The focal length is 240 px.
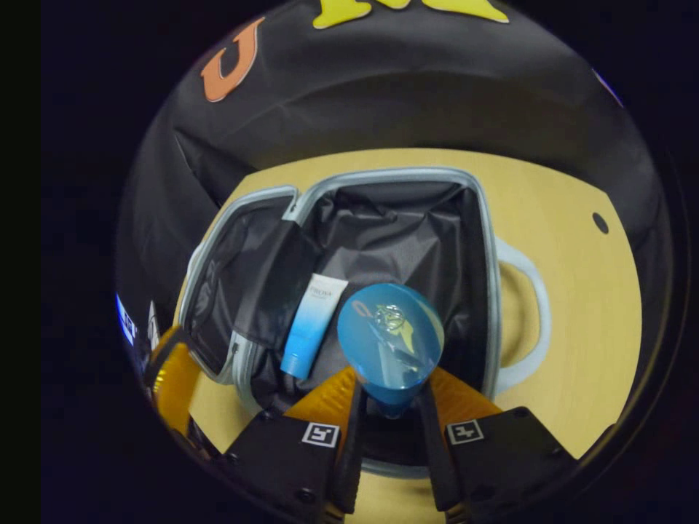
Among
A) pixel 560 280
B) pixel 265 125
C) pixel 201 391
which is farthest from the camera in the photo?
pixel 265 125

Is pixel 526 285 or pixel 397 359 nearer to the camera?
pixel 397 359

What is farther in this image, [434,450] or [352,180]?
[352,180]

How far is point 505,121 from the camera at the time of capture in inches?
12.97

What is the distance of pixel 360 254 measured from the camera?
0.954 feet

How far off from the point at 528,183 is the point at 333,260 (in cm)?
37.3

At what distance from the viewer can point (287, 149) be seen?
502 millimetres

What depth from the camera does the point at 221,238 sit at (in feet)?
1.207

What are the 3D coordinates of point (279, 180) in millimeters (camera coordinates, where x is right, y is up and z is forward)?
(-172, 221, 527)

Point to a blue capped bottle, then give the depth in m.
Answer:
(390, 338), 0.078 m

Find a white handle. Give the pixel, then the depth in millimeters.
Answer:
[545, 320], 187 millimeters

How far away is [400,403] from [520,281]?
0.246 m

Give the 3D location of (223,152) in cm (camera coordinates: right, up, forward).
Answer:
(-32.2, 31.4, 47.7)

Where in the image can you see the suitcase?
[481, 240]

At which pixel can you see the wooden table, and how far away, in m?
[579, 306], 0.194 m

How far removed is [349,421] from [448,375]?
61mm

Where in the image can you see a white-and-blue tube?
[309, 326]

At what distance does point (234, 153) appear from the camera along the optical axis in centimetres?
48.6

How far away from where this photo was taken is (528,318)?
0.216 metres

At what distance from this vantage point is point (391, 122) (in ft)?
1.445

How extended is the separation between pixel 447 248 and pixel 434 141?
361 mm

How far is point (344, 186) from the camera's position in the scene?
0.300 metres
